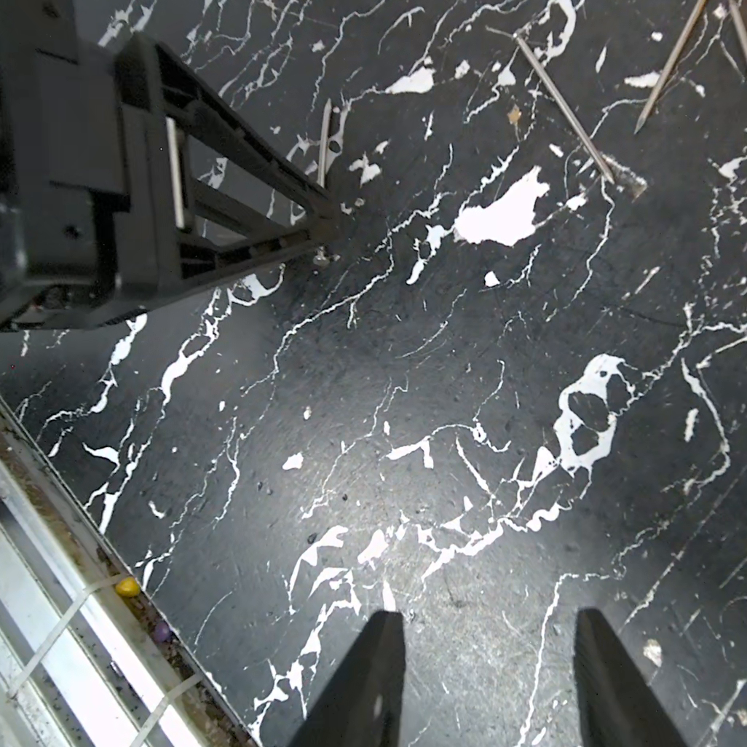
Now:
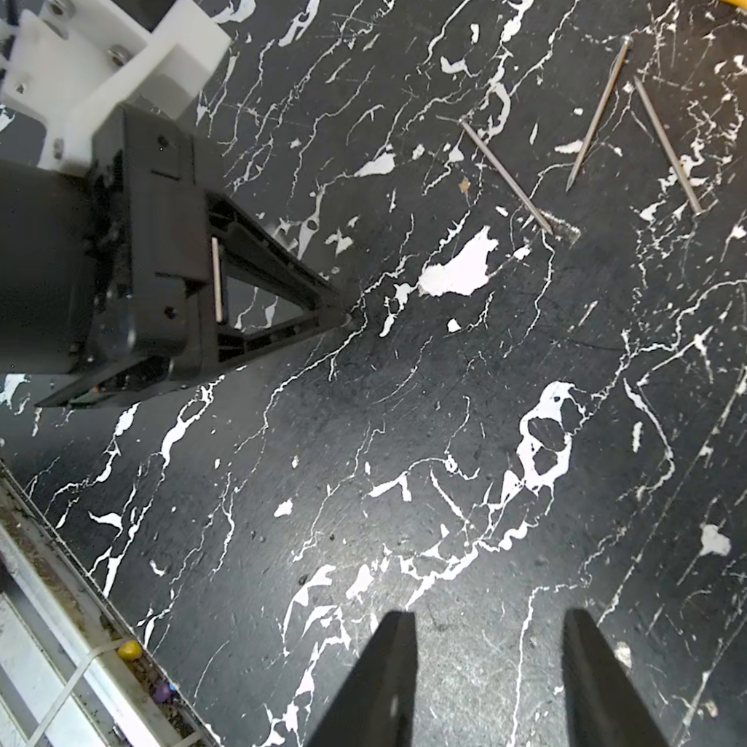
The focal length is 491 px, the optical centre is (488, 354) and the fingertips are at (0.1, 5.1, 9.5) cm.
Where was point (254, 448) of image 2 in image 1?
[262, 393]
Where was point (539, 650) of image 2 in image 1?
[563, 638]
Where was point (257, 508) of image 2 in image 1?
[264, 458]
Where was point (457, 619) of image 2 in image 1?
[476, 597]
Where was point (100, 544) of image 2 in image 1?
[95, 478]
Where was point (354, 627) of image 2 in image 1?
[365, 592]
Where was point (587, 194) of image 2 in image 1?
[659, 140]
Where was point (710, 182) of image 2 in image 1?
out of view
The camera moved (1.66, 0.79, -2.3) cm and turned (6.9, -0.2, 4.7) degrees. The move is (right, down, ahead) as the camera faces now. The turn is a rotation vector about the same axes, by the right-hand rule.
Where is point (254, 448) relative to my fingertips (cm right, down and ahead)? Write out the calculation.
Match in image 1: (262, 393)
Lens distortion: small, but non-square pixels can throw off triangulation
Depth ≈ 23.5 cm
Right of the camera ≈ -11.2 cm
Down from the camera ≈ 4.2 cm
Offset = (right, down, depth) - fingertips = (-11.2, 4.2, 23.5) - (0.1, 5.1, 9.5) = (-11.3, -0.9, 14.0) cm
Between the fingers? no
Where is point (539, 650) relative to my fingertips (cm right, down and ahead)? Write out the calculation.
Match in image 1: (563, 638)
Lens distortion: small
With the camera's turn undone = (563, 638) rotated by (-6.9, 0.2, -4.7) degrees = (598, 715)
Parallax in y = 715 - 650 = 65 px
Pixels from centre = 715 - 354 = 361 px
Depth = (focal length · move down - pixels from centre · move ahead) / parallax = (491 · 0.79 - 361 · (-2.3)) / 65 = (387.89 - (-830.3)) / 65 = 1218.19 / 65 = 18.7 cm
Right of the camera ≈ 2.0 cm
Down from the camera ≈ 10.5 cm
Offset = (right, down, depth) - fingertips = (2.0, 10.5, 18.7) - (0.1, 5.1, 9.5) = (1.9, 5.4, 9.2) cm
Between the fingers? no
